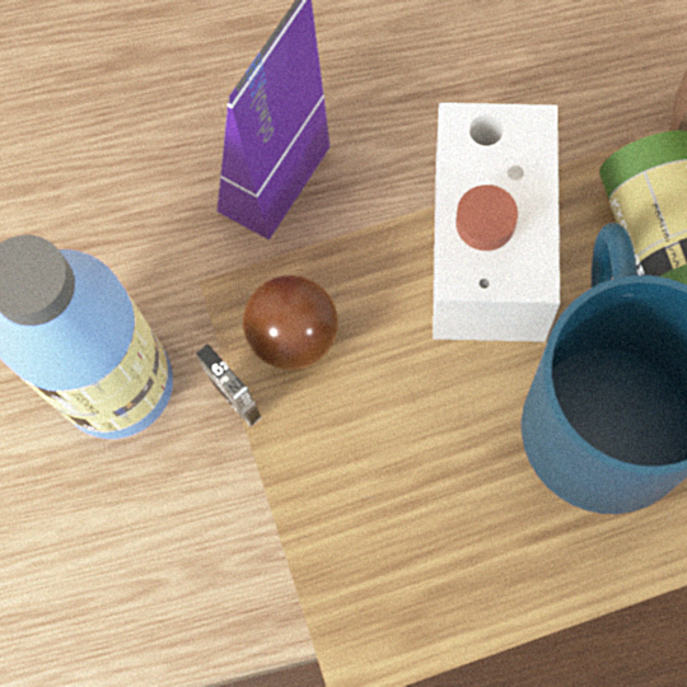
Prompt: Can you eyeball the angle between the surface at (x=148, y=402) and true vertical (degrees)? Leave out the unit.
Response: 0

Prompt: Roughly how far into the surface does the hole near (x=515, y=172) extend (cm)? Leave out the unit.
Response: 0.4

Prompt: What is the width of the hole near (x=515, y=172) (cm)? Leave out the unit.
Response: 0.8

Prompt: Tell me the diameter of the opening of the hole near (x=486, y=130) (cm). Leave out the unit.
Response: 1.5

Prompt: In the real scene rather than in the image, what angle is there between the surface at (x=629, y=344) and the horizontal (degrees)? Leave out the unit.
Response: 90

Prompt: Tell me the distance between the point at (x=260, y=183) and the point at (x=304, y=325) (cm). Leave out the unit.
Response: 6.4

